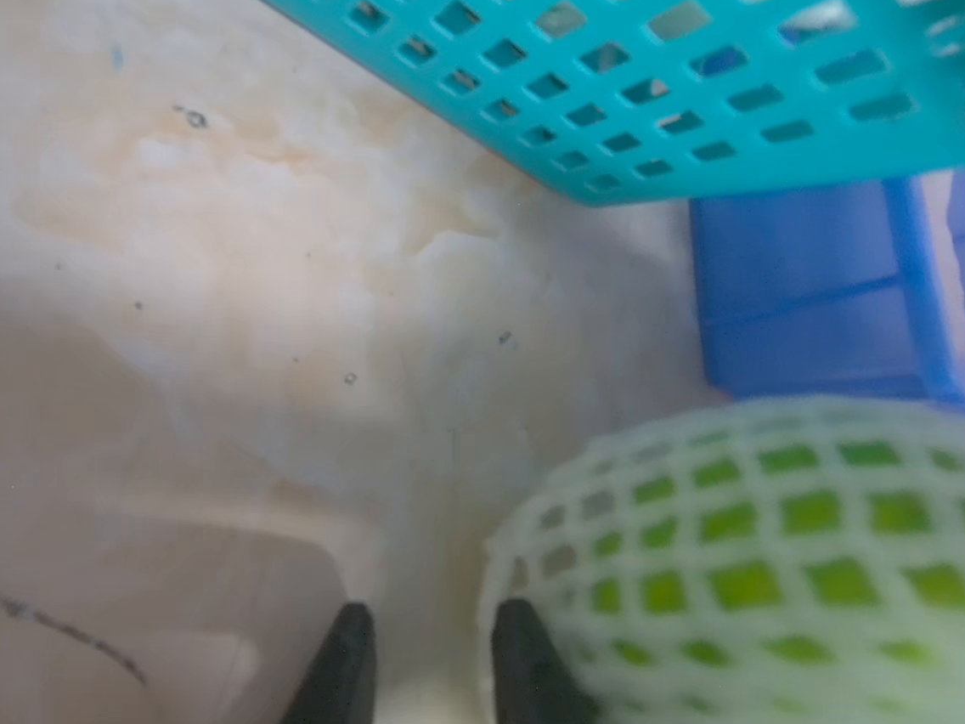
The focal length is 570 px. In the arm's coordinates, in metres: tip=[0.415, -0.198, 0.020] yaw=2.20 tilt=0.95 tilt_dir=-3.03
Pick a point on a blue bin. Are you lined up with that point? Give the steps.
Blue bin: pixel (820, 286)
Going straight down, the gripper lands at: (400, 626)
Gap right in the picture ≈ 0.106 m
Gap up in the picture ≈ 0.071 m
Picture right, in the arm's axes = (cos(yaw), sin(yaw)) = (cos(2.20), sin(2.20)) = (-0.589, 0.808)
Picture up, in the arm's axes = (-sin(yaw), cos(yaw)) = (-0.808, -0.589)
Move = gap right × picture right + gap up × picture up = 0.106 × (-0.589, 0.808) + 0.071 × (-0.808, -0.589) = (-0.120, 0.044) m
Target = tip + move = (0.415, -0.198) + (-0.120, 0.044) = (0.295, -0.154) m
Length of the move = √((-0.120)² + 0.044²) = 0.128 m
Lined up (within 0.02 m)? 0.128 ≥ 0.02, so no
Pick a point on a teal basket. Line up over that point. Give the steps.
Teal basket: pixel (712, 0)
Going straight down, the gripper lands at: (400, 626)
Gap right in the picture ≈ 0.009 m
Gap up in the picture ≈ 0.082 m
Picture right, in the arm's axes = (cos(yaw), sin(yaw)) = (cos(2.20), sin(2.20)) = (-0.589, 0.808)
Picture up, in the arm's axes = (-sin(yaw), cos(yaw)) = (-0.808, -0.589)
Move = gap right × picture right + gap up × picture up = 0.009 × (-0.589, 0.808) + 0.082 × (-0.808, -0.589) = (-0.072, -0.041) m
Target = tip + move = (0.415, -0.198) + (-0.072, -0.041) = (0.343, -0.239) m
Length of the move = √((-0.072)² + (-0.041)²) = 0.083 m
Lined up before the move (within 0.02 m)? 0.083 ≥ 0.02, so no
